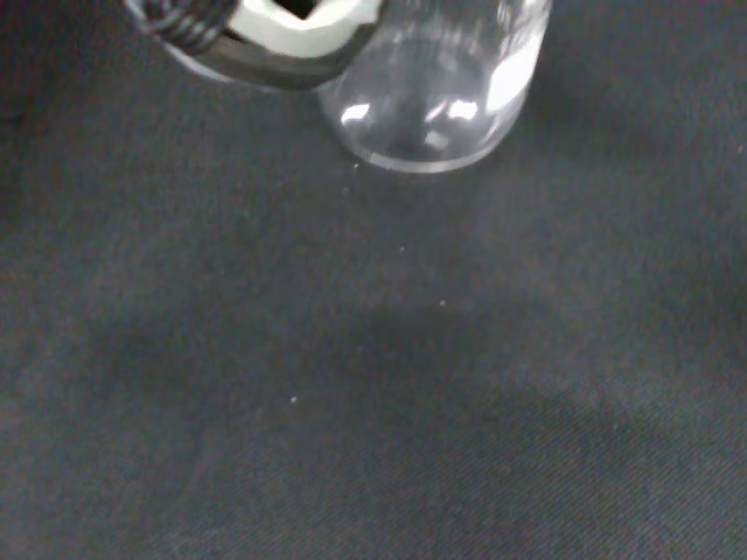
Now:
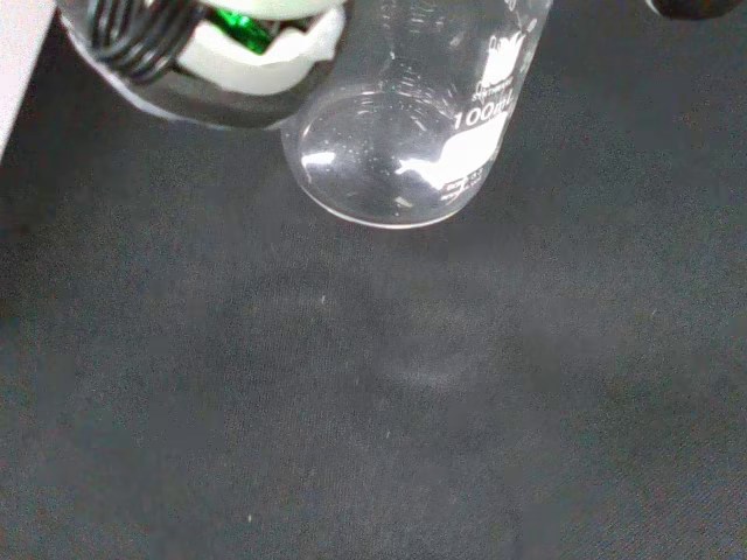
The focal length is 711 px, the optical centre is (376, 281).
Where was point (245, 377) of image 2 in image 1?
[276, 254]
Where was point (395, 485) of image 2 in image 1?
[457, 358]
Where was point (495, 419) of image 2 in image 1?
[568, 279]
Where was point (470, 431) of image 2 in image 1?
[540, 293]
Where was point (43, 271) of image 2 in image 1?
[41, 158]
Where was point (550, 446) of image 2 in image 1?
[636, 303]
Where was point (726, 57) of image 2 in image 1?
out of view
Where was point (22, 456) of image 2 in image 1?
[34, 354]
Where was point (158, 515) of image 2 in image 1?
[191, 406]
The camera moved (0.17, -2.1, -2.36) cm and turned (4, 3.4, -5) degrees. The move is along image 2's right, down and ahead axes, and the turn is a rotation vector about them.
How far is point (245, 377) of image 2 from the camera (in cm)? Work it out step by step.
Match in image 1: (276, 254)
Lens distortion: small
Without the rotation = (276, 254) rotated by (-4, -3.4, 5) degrees = (233, 293)
Parallax in y = 293 − 377 = -84 px
Pixels from centre = 293 − 281 = 12 px
Depth = (focal length × move down − pixels from centre × move ahead) ÷ parallax = (711 × (-2.1) − 12 × (-2.36)) ÷ (-84) = (-1493.1 − (-28.32)) ÷ (-84) = -1464.78 ÷ (-84) = 17.4 cm
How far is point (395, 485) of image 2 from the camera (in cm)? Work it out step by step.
Match in image 1: (457, 358)
Lens distortion: small
Without the rotation = (457, 358) rotated by (-4, -3.4, 5) degrees = (406, 413)
Parallax in y = 413 − 485 = -72 px
Pixels from centre = 413 − 281 = 132 px
Depth = (focal length × move down − pixels from centre × move ahead) ÷ parallax = (711 × (-2.1) − 132 × (-2.36)) ÷ (-72) = (-1493.1 − (-311.52)) ÷ (-72) = -1181.58 ÷ (-72) = 16.4 cm
